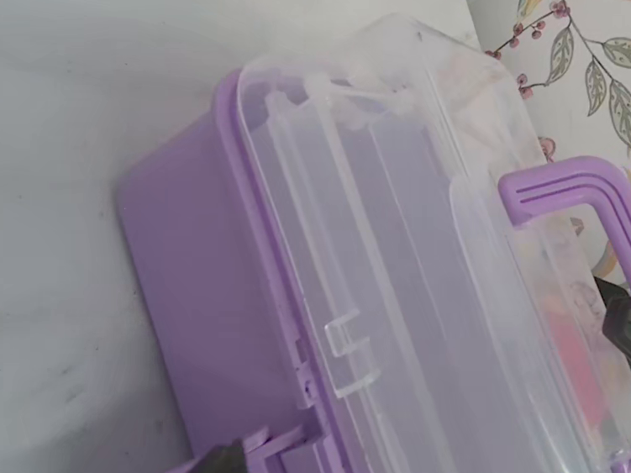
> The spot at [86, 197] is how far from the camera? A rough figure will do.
24 cm
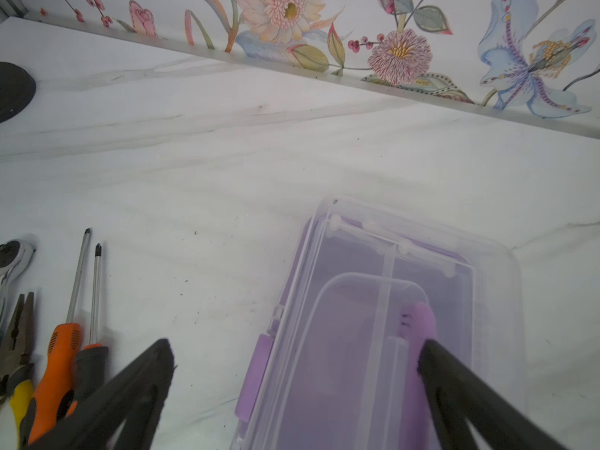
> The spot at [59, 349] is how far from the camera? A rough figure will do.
23 cm
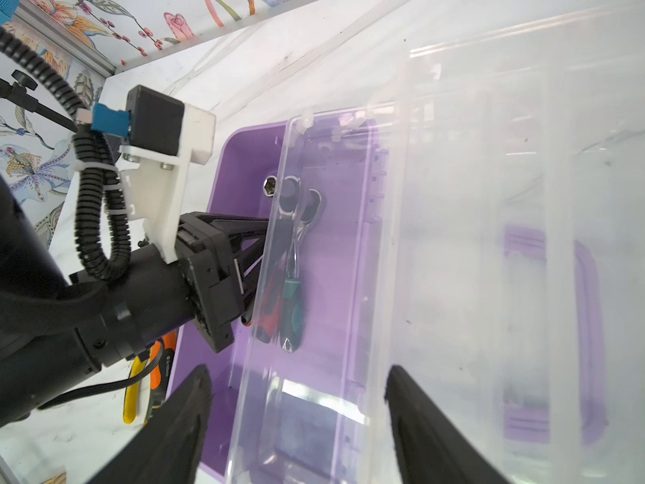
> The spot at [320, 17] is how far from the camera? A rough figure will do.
34 cm
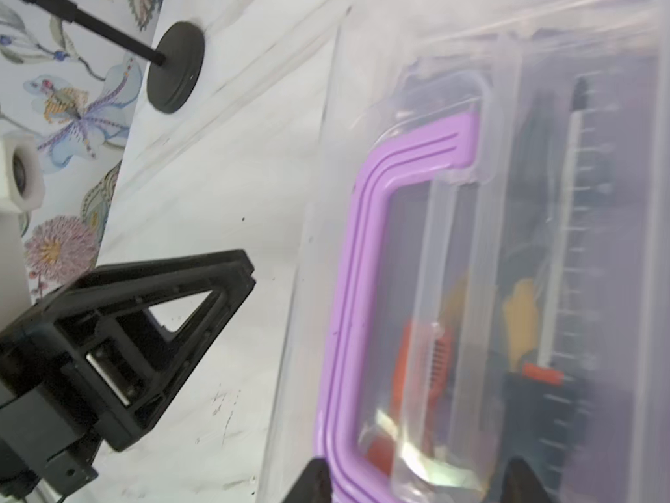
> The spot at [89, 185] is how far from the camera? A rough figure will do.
72 cm
